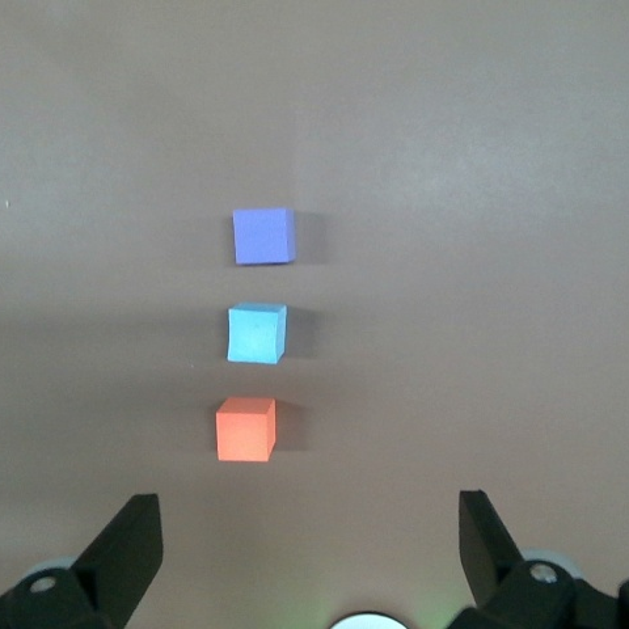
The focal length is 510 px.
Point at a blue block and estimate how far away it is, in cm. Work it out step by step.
Location: (264, 232)
Endpoints: (235, 236), (294, 236)
Size in pixels = 294 - 235 = 59 px
Physical size: about 6.7 cm
Distance from the camera = focal length * physical size / size in pixels = 510 * 6.7 / 59 = 57.9 cm
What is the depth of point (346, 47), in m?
0.59
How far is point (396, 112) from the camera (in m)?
0.60
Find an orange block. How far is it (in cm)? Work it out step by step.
Location: (245, 419)
Endpoints: (246, 399), (246, 460)
Size in pixels = 460 - 399 = 61 px
Physical size: about 7.7 cm
Distance from the camera = focal length * physical size / size in pixels = 510 * 7.7 / 61 = 64.4 cm
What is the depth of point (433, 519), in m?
0.69
